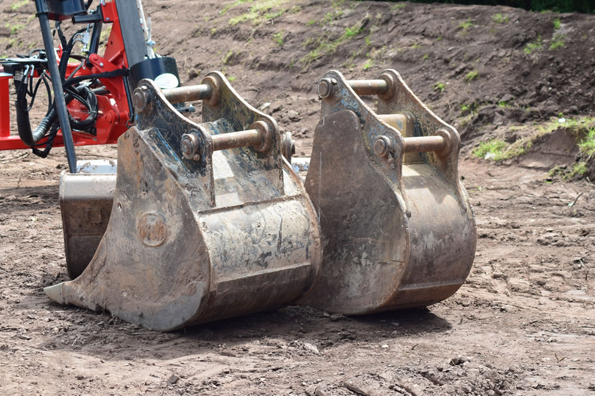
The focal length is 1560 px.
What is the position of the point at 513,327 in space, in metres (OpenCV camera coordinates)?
(1.11, 0.66, 8.01)

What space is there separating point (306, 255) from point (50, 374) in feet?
5.62

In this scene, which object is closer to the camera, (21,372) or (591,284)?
(21,372)

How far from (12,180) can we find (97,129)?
4.31 ft

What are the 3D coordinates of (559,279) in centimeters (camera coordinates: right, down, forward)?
(168, 52, 1002)

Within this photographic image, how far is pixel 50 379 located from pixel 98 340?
1.04 metres

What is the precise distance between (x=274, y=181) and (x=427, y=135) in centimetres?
102

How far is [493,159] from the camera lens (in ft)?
56.0

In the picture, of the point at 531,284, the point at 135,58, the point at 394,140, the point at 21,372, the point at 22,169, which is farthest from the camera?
the point at 22,169

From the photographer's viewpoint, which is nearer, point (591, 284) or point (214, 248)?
point (214, 248)

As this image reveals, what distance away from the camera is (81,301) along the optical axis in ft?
26.9

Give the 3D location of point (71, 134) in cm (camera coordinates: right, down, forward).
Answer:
(-185, -52, 1277)

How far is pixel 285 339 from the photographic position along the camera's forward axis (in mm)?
7418

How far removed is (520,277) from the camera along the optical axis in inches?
396

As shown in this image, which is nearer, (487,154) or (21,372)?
(21,372)

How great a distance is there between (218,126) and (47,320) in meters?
1.34

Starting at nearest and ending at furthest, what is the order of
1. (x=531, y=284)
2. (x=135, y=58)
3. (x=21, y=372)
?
(x=21, y=372) < (x=531, y=284) < (x=135, y=58)

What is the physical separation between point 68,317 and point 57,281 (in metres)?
1.47

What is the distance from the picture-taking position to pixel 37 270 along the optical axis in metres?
9.86

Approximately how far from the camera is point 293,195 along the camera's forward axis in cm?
783

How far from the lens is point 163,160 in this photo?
7.32 meters

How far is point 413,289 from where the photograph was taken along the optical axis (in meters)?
7.69

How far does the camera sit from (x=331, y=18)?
2602cm
